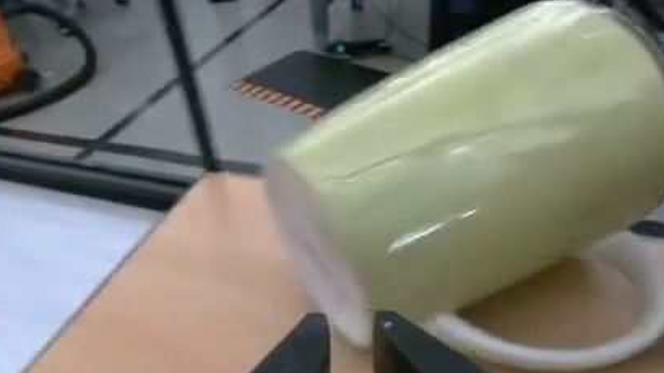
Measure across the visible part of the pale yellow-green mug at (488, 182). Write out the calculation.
Physical span ≈ 11.6 cm
Endpoints: (427, 57), (580, 369)
Span in pixels = sqrt((580 - 427)^2 + (369 - 57)^2) = 347 px
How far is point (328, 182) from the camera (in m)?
0.153
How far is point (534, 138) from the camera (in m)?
0.153
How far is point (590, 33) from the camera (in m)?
0.157
